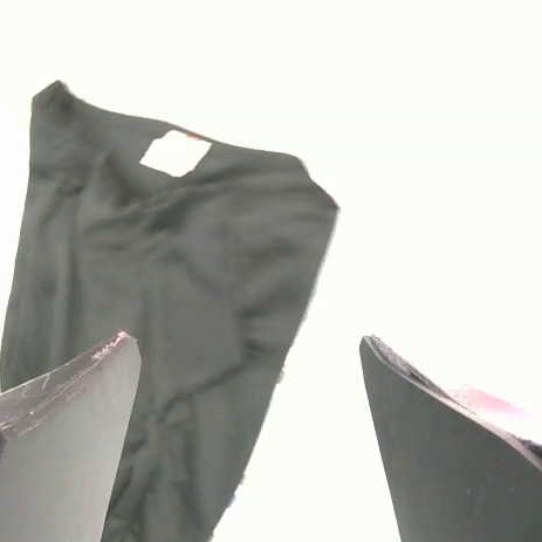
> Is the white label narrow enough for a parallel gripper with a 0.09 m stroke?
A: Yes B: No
A
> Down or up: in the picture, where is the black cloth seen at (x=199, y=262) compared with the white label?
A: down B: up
A
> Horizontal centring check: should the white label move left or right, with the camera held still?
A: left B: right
B
